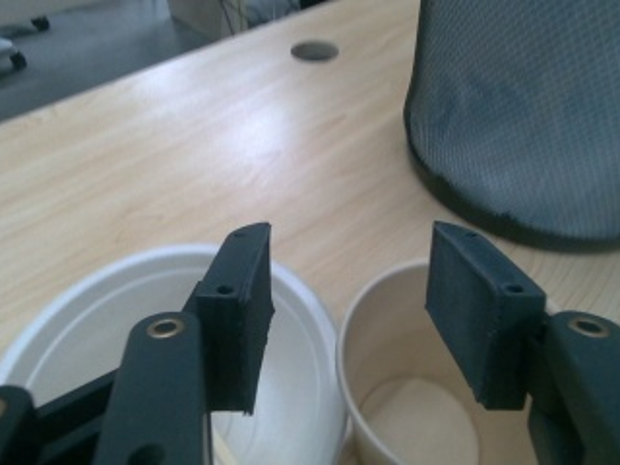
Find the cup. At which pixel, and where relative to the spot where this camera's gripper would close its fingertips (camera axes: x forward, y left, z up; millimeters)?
(388, 386), offset (84, -28, -65)

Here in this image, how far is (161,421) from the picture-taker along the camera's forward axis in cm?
4.9

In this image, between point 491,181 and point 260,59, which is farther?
point 260,59

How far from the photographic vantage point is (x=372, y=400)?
0.634 feet

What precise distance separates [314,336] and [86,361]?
3.93 inches

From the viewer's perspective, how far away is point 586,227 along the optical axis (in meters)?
0.24

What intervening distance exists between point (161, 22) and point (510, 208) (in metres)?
2.06

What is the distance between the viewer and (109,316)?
186 mm

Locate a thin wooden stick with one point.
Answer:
[221, 452]

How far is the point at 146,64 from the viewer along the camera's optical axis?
162.4 cm

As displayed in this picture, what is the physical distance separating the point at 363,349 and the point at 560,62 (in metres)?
0.15

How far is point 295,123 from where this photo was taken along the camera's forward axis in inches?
13.40

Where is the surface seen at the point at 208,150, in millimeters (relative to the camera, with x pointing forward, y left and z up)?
(315, 76, 62)

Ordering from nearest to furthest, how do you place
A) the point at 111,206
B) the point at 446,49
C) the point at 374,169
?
the point at 446,49 < the point at 111,206 < the point at 374,169

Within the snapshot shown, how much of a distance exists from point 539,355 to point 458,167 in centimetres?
20.1

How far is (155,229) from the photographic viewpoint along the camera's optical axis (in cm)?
26.2

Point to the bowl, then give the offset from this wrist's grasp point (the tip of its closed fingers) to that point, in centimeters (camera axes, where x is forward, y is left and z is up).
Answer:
[92,328], offset (6.8, 10.4, -3.4)

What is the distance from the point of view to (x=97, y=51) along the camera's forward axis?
66.77 inches

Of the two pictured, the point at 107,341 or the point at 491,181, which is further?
the point at 491,181

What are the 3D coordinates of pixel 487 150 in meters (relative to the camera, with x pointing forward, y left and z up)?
(0.235, -0.099, 0.046)
